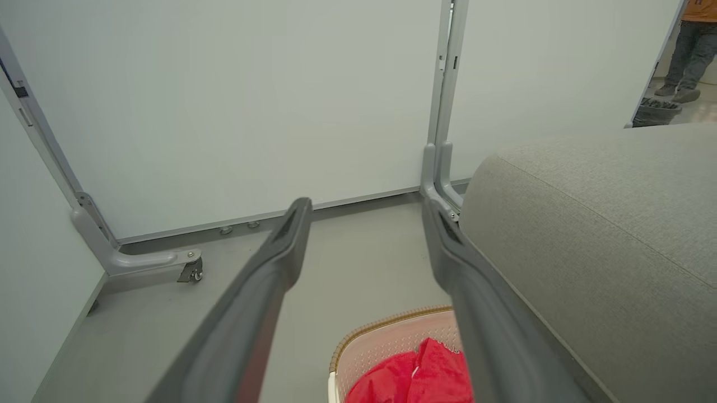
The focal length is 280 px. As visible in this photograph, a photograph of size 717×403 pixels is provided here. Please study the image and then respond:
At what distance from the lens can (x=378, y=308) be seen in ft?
2.129

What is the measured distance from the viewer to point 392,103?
2.612 feet

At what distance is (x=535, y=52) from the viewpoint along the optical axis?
0.848 meters

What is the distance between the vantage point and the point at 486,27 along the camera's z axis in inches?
30.12

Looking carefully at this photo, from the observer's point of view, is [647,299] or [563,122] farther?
[563,122]

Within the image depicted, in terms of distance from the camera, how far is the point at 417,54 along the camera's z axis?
29.48 inches

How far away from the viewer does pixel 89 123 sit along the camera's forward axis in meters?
0.588

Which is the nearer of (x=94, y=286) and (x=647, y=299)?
(x=647, y=299)

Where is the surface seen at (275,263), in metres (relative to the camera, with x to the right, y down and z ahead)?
(-0.023, 0.019, 0.076)

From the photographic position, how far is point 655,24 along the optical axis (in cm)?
93.3

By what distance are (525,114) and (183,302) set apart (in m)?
1.194

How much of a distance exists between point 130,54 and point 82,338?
0.638m

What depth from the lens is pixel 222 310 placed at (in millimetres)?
62

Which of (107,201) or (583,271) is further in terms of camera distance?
(107,201)

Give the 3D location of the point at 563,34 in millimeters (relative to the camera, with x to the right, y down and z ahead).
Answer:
(651, -507, 844)

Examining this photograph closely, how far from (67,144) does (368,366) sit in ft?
2.636

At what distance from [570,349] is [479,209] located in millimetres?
297
